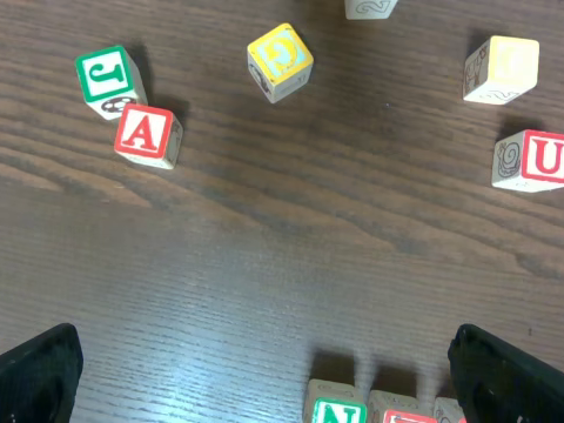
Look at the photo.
the yellow cube at [503, 64] L/R of the gripper	Right
wrist-cam gripper alignment to the red-bordered cube at [150, 131]	Left: 0.065 m and up: 0.017 m
